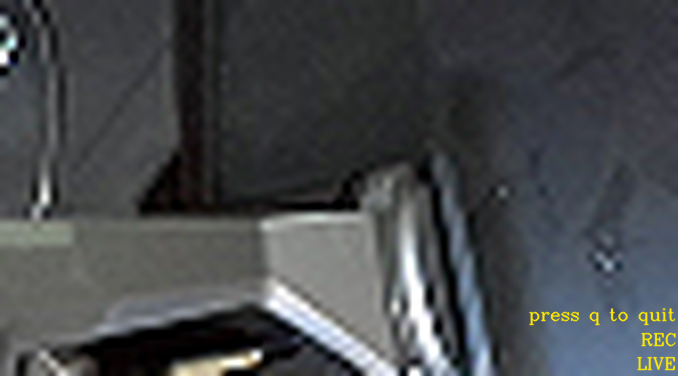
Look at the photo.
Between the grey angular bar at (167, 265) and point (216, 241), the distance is 26 millimetres.
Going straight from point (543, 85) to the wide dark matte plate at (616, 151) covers 56 millimetres.
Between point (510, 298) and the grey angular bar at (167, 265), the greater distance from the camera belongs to point (510, 298).
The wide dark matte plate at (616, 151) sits 380 millimetres from the camera.
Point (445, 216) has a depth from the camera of 374 millimetres.
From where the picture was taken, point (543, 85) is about 402 millimetres away.
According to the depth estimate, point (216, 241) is 238 millimetres from the camera.
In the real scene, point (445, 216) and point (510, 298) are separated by 63 millimetres, point to point.
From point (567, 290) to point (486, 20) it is 165 millimetres.
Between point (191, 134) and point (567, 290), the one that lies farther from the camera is point (191, 134).
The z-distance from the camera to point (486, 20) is 422 millimetres.
